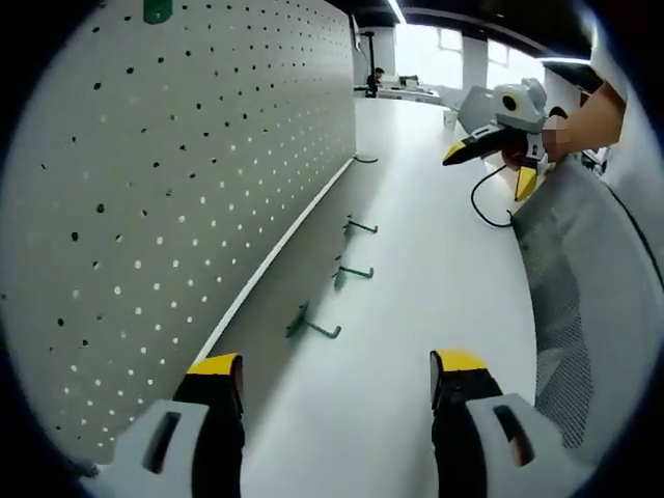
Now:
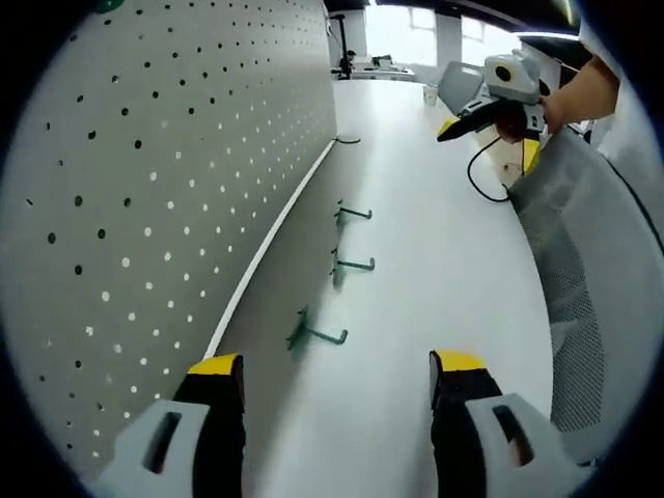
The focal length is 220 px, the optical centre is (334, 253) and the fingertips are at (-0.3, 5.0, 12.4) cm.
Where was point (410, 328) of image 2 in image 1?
[401, 332]
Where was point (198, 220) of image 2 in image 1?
[207, 233]
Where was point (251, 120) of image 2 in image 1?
[276, 135]
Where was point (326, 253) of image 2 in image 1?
[330, 259]
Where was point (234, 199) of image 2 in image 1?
[243, 216]
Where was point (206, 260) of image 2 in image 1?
[211, 270]
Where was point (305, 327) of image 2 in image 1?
[304, 320]
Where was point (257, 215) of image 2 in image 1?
[264, 231]
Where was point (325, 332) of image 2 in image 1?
[321, 326]
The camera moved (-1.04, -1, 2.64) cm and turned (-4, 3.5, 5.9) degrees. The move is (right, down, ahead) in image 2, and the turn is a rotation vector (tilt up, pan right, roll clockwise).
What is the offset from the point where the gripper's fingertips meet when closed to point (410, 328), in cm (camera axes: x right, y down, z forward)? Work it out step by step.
Same point in image 1: (401, 332)
Lens distortion: small
Without the rotation = (401, 332) rotated by (4, -3.5, -5.9) degrees = (392, 308)
Disparity in y = 308 − 328 = -20 px
Pixels from centre = 308 − 253 = 55 px
Depth = (focal length × move down − pixels from centre × move ahead) ÷ disparity = (220 × (-1) − 55 × 2.64) ÷ (-20) = (-220 − 145.2) ÷ (-20) = -365.2 ÷ (-20) = 18.3 cm
Right of the camera ≈ 6.8 cm
Down from the camera ≈ 6.7 cm
Offset = (right, down, depth) − fingertips = (6.8, 6.7, 18.3) − (-0.3, 5.0, 12.4) = (7.1, 1.7, 5.9) cm
Between the fingers? no
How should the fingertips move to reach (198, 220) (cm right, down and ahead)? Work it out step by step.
Same point in image 1: (207, 233)
Lens distortion: too large to triangulate
Estimated depth ≈ 15.0 cm
Right of the camera ≈ -10.9 cm
Down from the camera ≈ -2.6 cm
Offset = (right, down, depth) − fingertips = (-10.9, -2.6, 15.0) − (-0.3, 5.0, 12.4) = (-10.6, -7.6, 2.6) cm
Between the fingers? no
